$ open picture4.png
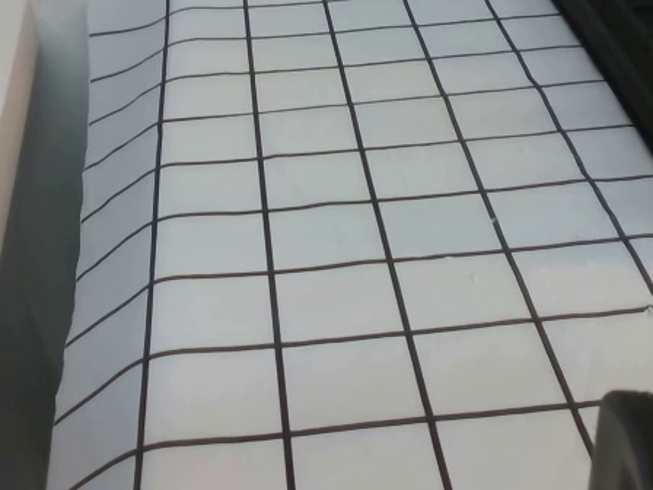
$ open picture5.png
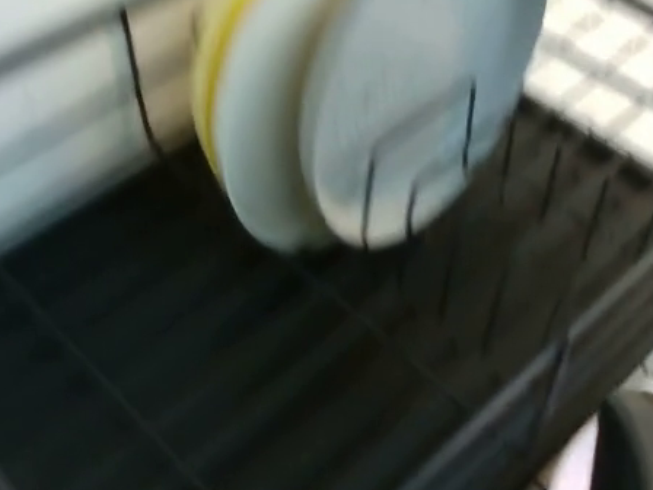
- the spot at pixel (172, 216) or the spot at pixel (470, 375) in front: The spot at pixel (470, 375).
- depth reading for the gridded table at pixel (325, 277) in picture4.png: 39.4 centimeters.
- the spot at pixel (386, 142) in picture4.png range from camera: 46.5 centimeters.
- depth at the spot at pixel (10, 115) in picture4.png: 49.3 centimeters.
